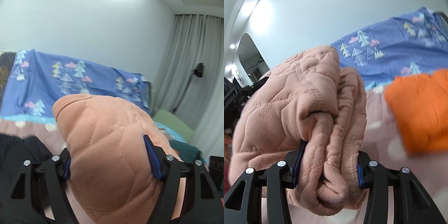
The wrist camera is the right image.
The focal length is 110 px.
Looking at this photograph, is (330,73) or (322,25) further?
(322,25)

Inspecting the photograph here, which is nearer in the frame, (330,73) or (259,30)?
(330,73)

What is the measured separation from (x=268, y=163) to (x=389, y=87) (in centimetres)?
44.4

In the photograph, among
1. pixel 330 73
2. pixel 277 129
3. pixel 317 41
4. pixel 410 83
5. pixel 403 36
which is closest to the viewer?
pixel 277 129

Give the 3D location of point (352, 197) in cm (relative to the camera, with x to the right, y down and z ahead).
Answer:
(1.4, 6.6, 6.8)

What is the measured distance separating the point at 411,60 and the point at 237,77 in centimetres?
398.7

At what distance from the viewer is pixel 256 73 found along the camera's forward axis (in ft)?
9.489

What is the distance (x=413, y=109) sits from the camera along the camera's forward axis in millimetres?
204

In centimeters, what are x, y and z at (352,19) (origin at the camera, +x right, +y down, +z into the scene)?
(16.6, -85.5, 78.0)

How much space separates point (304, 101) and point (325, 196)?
0.256 feet

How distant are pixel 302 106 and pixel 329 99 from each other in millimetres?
25

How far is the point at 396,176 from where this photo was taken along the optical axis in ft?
0.205

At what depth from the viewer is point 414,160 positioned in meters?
0.179

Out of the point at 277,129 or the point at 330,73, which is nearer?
the point at 277,129

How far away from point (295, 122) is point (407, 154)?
0.779 ft

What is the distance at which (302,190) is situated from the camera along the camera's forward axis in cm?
6.2

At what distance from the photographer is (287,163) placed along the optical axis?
7.3cm

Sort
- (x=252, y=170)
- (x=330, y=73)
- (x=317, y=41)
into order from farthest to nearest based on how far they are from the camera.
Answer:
(x=317, y=41) > (x=330, y=73) > (x=252, y=170)

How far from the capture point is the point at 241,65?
207.7cm

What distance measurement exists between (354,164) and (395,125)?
27.0 centimetres

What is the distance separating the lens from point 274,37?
48.26 inches

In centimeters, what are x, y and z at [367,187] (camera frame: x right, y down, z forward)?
(2.3, 5.1, 6.2)

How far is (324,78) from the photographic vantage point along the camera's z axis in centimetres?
11.4
